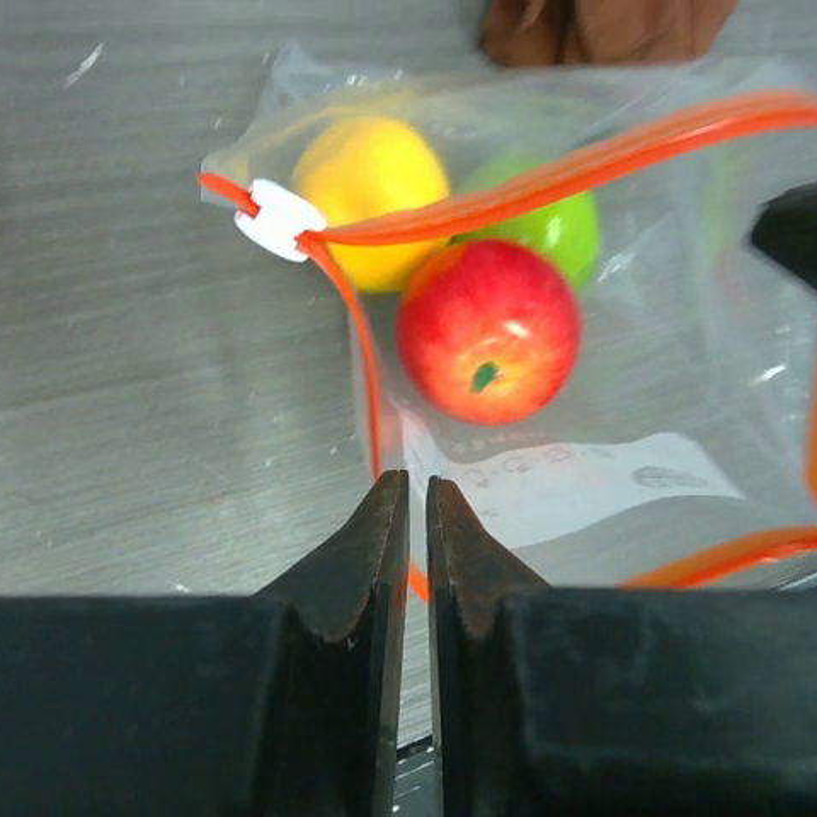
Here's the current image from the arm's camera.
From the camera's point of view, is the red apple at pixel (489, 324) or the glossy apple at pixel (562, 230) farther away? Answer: glossy apple
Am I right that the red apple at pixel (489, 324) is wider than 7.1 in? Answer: No
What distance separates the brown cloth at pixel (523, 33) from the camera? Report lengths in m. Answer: 0.368
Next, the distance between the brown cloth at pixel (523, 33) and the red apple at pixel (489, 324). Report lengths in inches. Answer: 8.1
